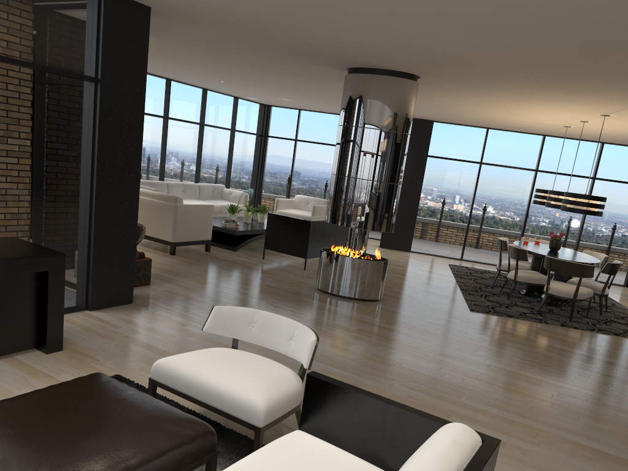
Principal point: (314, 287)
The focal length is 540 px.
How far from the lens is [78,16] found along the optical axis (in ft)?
14.3

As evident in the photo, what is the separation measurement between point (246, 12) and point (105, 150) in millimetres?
1684

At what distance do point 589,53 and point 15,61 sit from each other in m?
4.39

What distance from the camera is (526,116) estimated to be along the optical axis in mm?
8421

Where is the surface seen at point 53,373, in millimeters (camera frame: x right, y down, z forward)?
(-1761, 579, 3654)

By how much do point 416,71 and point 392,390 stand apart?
12.3 feet

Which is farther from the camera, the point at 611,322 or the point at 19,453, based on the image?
the point at 611,322

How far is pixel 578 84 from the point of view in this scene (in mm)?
5538

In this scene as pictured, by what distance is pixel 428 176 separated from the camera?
11319 mm

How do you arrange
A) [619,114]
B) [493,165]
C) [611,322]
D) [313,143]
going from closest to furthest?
[619,114], [611,322], [493,165], [313,143]

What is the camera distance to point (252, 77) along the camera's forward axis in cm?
840

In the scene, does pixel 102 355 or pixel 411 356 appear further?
pixel 411 356

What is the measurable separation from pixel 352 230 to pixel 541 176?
602 centimetres

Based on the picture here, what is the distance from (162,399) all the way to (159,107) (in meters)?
8.08

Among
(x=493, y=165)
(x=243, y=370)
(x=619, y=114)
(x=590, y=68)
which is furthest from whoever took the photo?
(x=493, y=165)

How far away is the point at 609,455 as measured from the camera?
3.60 meters

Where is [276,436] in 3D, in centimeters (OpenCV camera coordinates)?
(-22, 89, 324)

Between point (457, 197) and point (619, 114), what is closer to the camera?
point (619, 114)

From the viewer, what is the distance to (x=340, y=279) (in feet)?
22.2

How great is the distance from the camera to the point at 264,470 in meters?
1.97

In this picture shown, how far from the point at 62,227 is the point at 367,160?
3429mm

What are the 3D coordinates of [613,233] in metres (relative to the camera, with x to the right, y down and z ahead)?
(6.02, -1.09, 10.88)

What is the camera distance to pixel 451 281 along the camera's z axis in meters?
8.99
